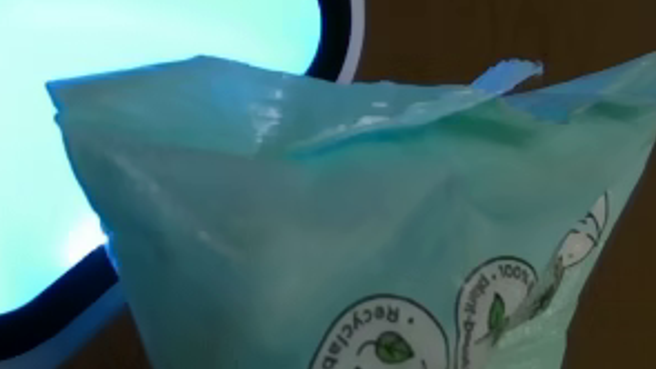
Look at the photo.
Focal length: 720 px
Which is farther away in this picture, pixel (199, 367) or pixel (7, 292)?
Pixel (7, 292)

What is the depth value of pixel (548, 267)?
About 9.2 centimeters

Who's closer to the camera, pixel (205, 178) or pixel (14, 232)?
Pixel (205, 178)

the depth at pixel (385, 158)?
About 7.8 centimeters

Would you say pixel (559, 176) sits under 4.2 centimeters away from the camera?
No

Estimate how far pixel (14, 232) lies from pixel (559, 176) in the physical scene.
About 7.7 centimeters

